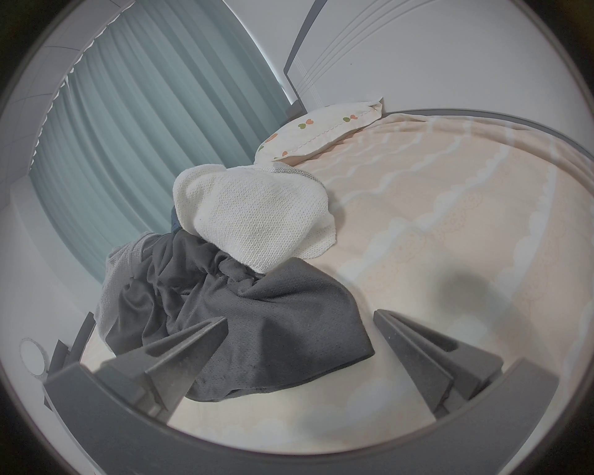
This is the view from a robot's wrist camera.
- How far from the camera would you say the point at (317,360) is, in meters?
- Estimated at 0.072 m.
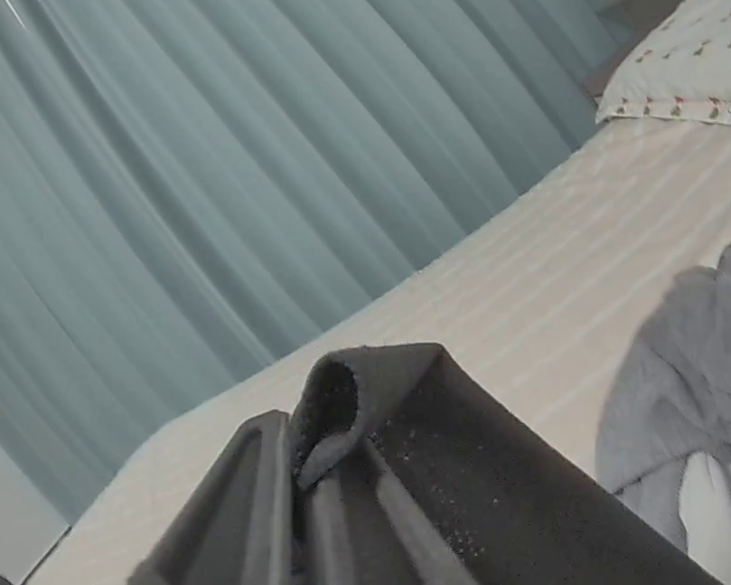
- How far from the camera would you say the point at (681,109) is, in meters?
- Estimated at 0.713 m.
